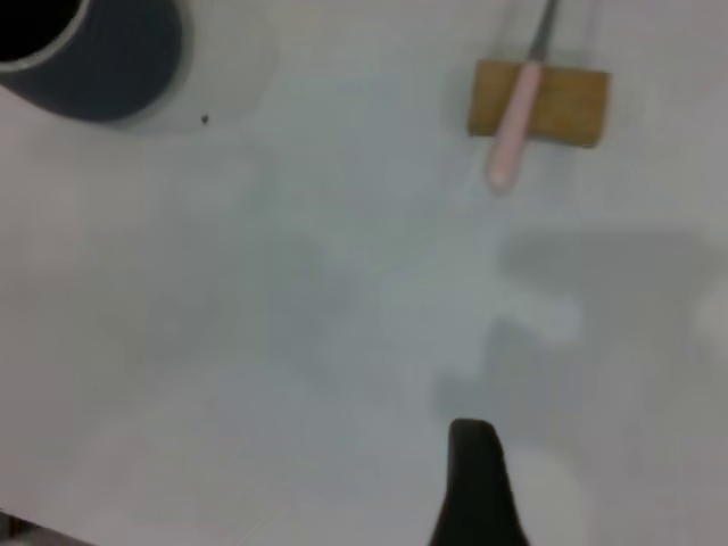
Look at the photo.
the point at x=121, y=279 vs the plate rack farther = not visible
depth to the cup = 12.8 in
